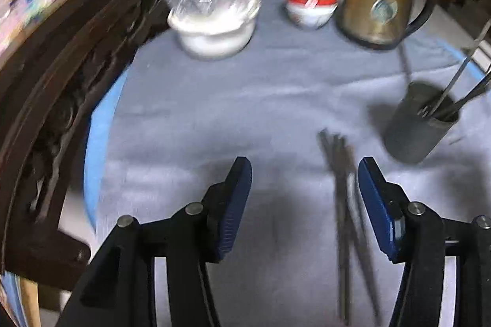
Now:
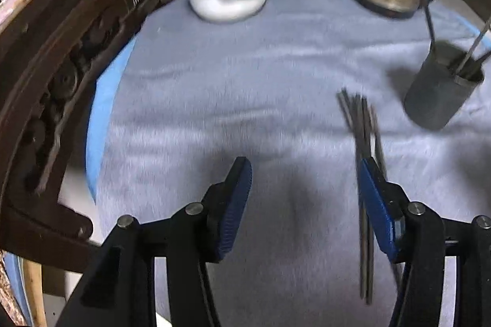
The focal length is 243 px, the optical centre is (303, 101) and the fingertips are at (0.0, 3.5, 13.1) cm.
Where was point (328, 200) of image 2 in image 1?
[310, 230]
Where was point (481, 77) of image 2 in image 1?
[458, 116]
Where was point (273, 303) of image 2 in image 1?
[261, 324]
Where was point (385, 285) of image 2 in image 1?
[363, 308]
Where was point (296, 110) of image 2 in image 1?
[279, 149]
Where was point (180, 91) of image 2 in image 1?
[171, 130]
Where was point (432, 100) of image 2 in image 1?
[408, 138]
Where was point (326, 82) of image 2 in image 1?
[309, 122]
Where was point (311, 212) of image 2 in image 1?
[295, 241]
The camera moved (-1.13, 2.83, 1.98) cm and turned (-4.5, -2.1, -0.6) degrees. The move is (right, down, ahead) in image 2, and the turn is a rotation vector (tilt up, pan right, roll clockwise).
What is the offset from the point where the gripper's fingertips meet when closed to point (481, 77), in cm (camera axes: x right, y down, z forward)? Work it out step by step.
In image 1: (458, 116)
Lens distortion: too large to triangulate
Depth by eye ≈ 24.1 cm
Right of the camera ≈ 22.3 cm
Down from the camera ≈ -2.9 cm
Offset = (right, down, depth) - fingertips = (22.3, -2.9, 24.1) - (0.0, 3.5, 13.1) = (22.3, -6.4, 11.0) cm
If I closed now, would that point be between the fingertips? no
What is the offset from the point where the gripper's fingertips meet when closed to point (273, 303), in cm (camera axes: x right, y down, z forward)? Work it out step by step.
In image 1: (261, 324)
Lens distortion: too large to triangulate
Depth by eye ≈ 16.5 cm
Right of the camera ≈ -2.7 cm
Down from the camera ≈ 18.7 cm
Offset = (right, down, depth) - fingertips = (-2.7, 18.7, 16.5) - (0.0, 3.5, 13.1) = (-2.7, 15.2, 3.4) cm
If I closed now, would that point be between the fingertips? no
